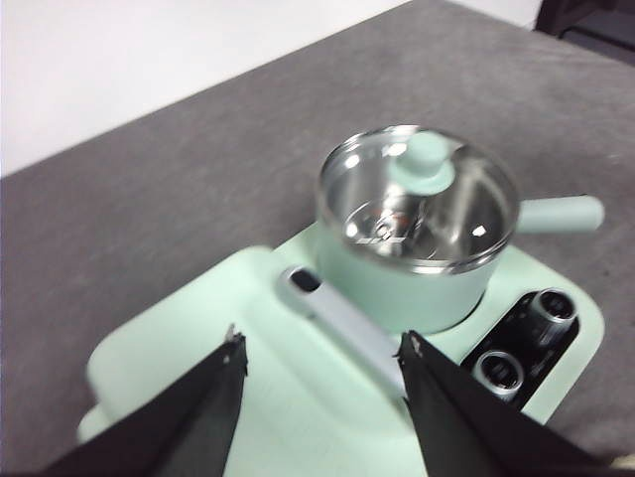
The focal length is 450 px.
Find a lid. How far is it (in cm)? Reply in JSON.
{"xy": [444, 216], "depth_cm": 39.2}
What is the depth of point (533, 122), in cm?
67.0
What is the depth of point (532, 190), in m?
0.571
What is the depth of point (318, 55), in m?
0.806
